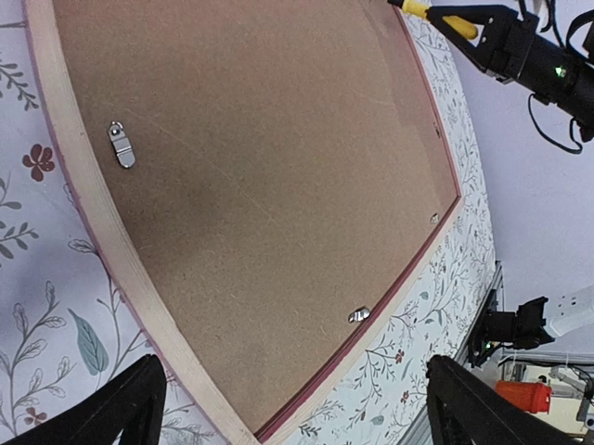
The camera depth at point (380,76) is 12 in.
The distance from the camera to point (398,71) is 13 in.
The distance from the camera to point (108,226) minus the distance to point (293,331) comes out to -3 in.
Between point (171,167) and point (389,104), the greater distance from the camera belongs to point (389,104).
